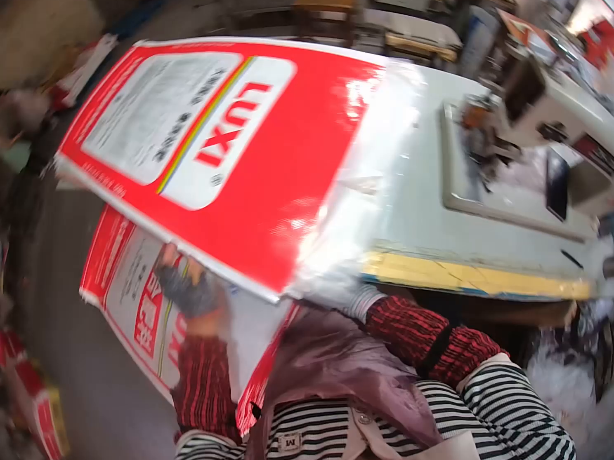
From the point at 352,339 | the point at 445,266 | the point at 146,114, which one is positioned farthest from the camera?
the point at 146,114

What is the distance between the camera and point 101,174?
0.499 m

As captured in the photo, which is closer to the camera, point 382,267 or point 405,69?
point 382,267

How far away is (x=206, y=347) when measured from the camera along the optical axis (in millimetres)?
329

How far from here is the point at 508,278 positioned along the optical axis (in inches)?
14.90

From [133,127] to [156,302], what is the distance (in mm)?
494

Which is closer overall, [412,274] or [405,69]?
[412,274]

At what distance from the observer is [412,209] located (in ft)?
1.430

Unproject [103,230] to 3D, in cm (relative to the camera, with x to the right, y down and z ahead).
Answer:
(-84.8, 0.7, 80.6)

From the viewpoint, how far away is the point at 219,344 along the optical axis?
1.134 ft

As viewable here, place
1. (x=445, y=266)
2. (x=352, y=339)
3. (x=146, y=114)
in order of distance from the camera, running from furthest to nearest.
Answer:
(x=146, y=114), (x=352, y=339), (x=445, y=266)

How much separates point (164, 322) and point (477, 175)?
2.707 ft

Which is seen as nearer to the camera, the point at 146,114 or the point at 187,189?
the point at 187,189

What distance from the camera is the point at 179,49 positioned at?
0.586 meters

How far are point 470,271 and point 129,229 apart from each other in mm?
1123

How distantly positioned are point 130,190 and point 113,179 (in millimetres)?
84

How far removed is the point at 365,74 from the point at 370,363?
0.604m

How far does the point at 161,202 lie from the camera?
48.4cm

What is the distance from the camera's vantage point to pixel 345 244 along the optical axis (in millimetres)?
432

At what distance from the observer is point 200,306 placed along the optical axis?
1.116 ft

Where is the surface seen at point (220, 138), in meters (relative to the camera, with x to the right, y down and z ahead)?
(-0.181, -0.190, 0.483)

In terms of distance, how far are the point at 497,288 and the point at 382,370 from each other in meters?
0.276

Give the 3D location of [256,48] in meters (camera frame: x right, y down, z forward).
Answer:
(-0.134, -0.489, 0.542)
